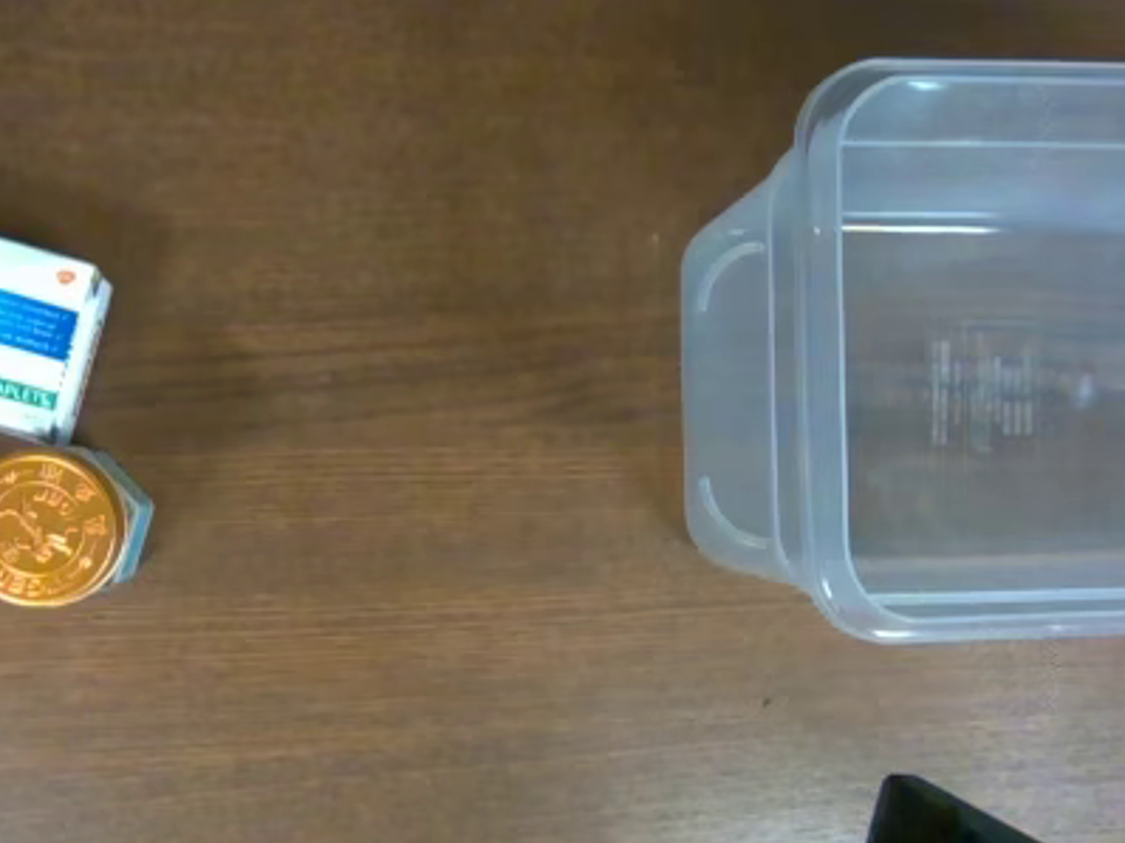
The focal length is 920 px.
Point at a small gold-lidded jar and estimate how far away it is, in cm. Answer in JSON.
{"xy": [52, 507], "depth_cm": 22.6}
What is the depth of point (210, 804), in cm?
28.5
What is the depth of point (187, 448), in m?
0.283
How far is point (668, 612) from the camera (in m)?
0.304
